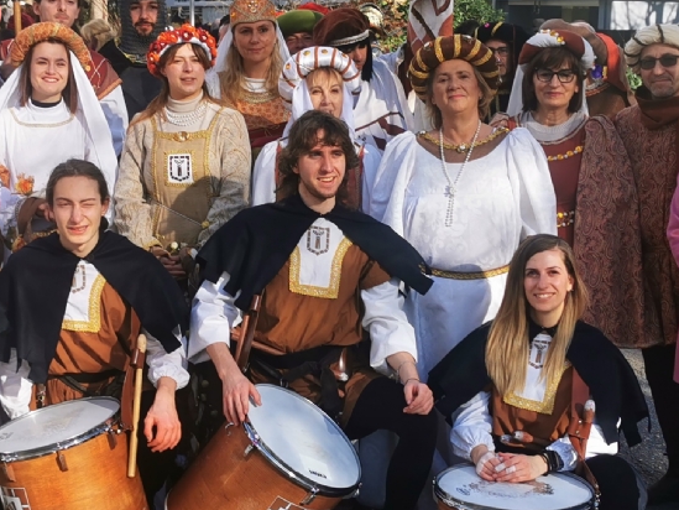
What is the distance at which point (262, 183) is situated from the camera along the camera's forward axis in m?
5.15

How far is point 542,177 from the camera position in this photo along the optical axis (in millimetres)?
4985

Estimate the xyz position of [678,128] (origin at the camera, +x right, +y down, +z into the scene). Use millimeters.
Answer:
(1410, -528, 5215)

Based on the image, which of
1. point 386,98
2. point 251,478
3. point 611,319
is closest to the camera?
point 251,478

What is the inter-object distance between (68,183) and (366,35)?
2.66m

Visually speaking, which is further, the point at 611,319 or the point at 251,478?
the point at 611,319

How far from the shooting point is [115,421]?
4169 mm

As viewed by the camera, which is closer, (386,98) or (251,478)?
(251,478)

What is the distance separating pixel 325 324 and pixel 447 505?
1.12m

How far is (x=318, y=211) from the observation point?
15.4ft

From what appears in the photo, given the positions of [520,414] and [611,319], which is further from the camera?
[611,319]

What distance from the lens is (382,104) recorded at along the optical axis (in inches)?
260

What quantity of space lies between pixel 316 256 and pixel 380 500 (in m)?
1.07

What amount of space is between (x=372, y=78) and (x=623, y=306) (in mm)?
2186

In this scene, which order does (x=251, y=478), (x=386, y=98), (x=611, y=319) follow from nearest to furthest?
1. (x=251, y=478)
2. (x=611, y=319)
3. (x=386, y=98)

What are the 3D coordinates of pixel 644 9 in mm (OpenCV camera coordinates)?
(7443, -6001, 30560)

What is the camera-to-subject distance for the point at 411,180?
199 inches

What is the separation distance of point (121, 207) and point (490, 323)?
185 cm

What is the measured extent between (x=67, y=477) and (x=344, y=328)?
49.0 inches

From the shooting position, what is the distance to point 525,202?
498 cm

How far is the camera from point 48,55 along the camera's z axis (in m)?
5.40

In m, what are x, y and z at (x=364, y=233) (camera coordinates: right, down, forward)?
(0.09, -0.08, 4.68)

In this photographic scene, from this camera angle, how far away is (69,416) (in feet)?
13.9
